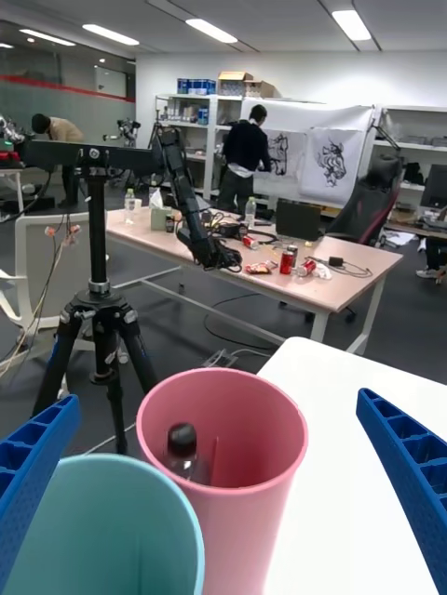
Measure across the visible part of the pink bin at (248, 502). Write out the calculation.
True size ≈ 20.0 cm
Edge pixels: (194, 369), (273, 551)
Size in the image = √((273 - 194)² + (551 - 369)²) = 198 px
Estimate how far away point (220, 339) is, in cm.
256.2
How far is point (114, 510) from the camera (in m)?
0.307
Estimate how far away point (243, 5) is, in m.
4.797
